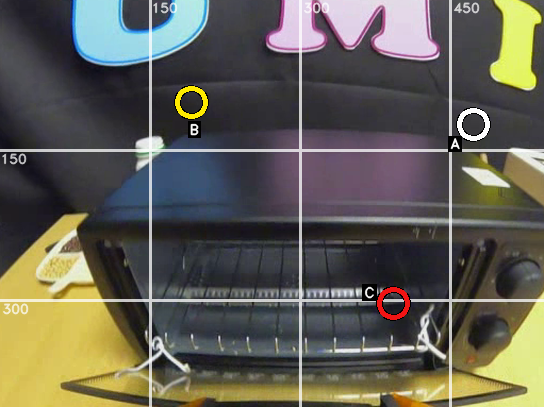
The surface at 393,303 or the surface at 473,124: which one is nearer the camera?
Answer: The surface at 393,303.
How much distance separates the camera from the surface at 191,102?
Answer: Around 67.5 centimeters.
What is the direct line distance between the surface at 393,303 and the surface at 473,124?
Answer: Around 61.1 centimeters.
